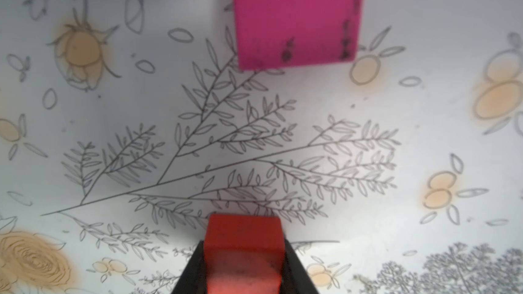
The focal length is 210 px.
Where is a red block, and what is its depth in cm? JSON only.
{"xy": [244, 241], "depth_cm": 8.1}
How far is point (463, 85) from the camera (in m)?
0.063
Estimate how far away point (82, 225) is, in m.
0.098
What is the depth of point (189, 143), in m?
0.077
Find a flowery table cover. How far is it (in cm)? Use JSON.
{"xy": [125, 135], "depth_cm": 7.8}
